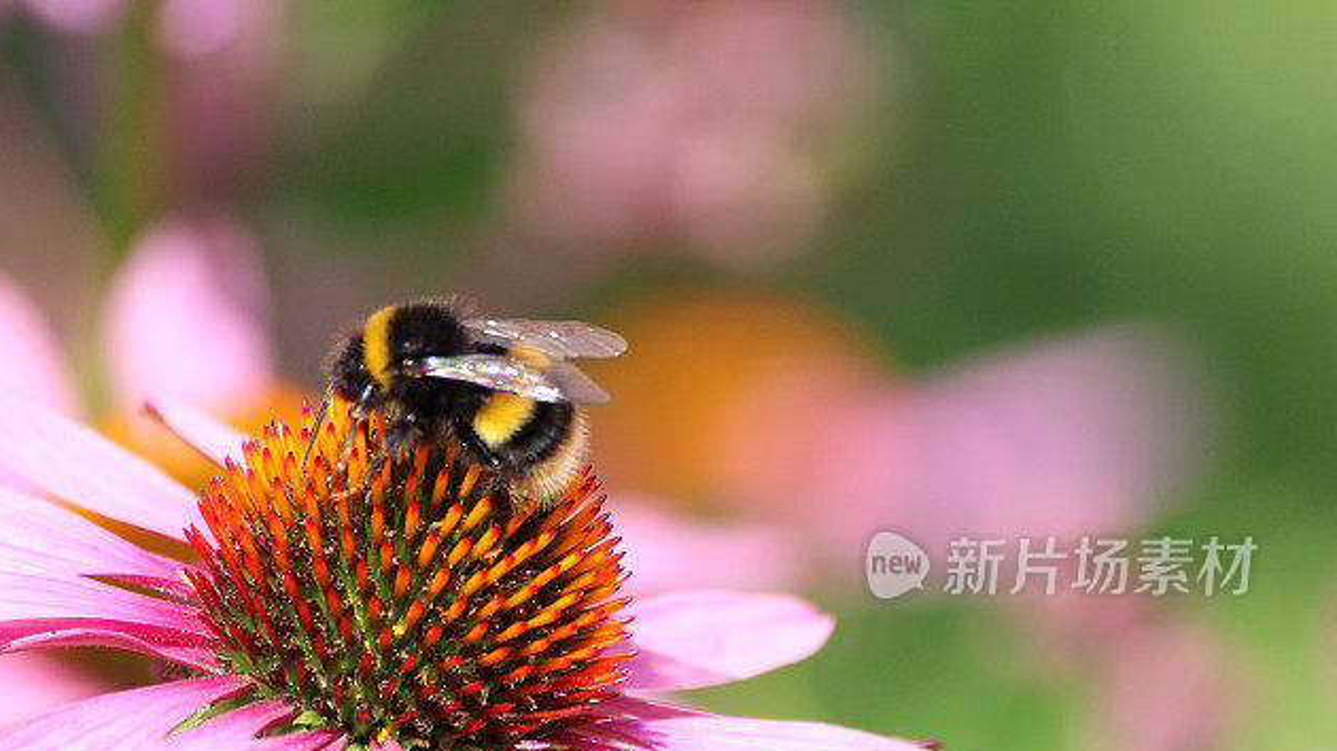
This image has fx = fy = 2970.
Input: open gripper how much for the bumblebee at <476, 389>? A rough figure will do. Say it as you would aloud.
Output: eleven millimetres
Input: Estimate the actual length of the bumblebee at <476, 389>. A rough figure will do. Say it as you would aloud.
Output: twenty millimetres
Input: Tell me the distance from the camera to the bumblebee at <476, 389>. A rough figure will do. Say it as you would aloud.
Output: two hundred twenty-eight millimetres
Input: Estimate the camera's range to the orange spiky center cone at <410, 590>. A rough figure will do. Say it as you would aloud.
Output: two hundred twenty-three millimetres
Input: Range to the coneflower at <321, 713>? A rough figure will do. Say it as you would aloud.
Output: two hundred fourteen millimetres
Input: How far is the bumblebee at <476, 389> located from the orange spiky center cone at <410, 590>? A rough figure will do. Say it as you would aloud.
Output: seventeen millimetres
